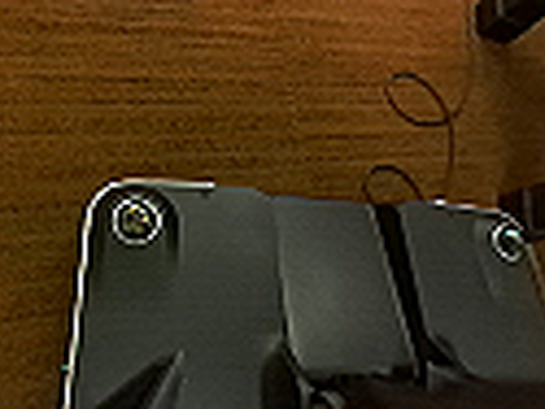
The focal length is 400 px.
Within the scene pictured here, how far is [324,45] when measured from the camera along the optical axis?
975 mm

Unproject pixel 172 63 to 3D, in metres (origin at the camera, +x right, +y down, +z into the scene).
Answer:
(-0.212, -0.300, 0.822)

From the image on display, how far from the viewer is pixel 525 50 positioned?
3.833 feet

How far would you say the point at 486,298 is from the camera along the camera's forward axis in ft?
1.931

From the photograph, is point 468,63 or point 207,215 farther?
point 468,63

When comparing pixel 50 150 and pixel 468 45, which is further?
pixel 468 45

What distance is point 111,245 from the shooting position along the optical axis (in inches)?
16.72

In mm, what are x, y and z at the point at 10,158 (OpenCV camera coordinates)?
(-471, -83, 676)

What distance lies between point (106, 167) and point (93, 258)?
36.1 centimetres

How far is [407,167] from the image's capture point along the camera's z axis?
0.961 metres

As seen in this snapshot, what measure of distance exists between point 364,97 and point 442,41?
0.318m

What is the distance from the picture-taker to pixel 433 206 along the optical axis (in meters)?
0.601

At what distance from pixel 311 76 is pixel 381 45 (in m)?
0.227

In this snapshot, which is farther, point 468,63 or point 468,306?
point 468,63

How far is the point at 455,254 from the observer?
1.933 feet

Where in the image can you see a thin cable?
(420,102)

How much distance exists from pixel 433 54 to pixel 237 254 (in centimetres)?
88.4

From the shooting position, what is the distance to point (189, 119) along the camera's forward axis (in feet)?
2.646
